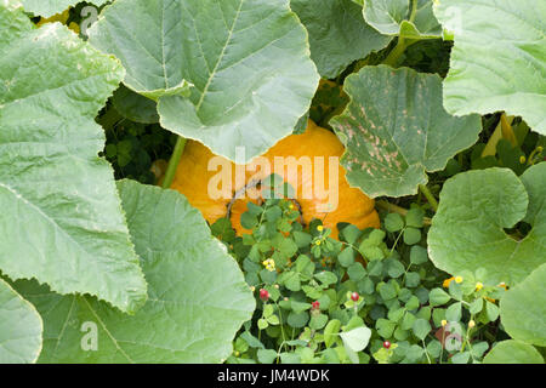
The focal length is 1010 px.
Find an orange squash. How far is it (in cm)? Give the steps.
Position in the image: (295, 176)
Endpoints: (176, 173), (373, 200)
Apparent size = √((373 - 176)² + (200 - 173)²) = 199 px
Physical size ≈ 26.2 cm
Depth = focal length × physical size / apparent size = 1010 × 26.2 / 199 = 133.0 cm
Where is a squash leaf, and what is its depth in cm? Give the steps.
Position in the image: (174, 292)
Endpoints: (40, 358), (227, 254)
Apparent size = √((227 - 40)² + (358 - 254)²) = 214 px
Physical size ≈ 23.6 cm
Depth = focal length × physical size / apparent size = 1010 × 23.6 / 214 = 111.4 cm
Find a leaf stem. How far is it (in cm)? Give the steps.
Position in the image: (174, 161)
Endpoints: (165, 188), (182, 137)
Apparent size = √((182 - 165)² + (188 - 137)²) = 54 px
Physical size ≈ 6.8 cm
Depth = focal length × physical size / apparent size = 1010 × 6.8 / 54 = 127.2 cm
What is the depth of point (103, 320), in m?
1.101
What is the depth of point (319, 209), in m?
1.328
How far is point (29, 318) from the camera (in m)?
1.014
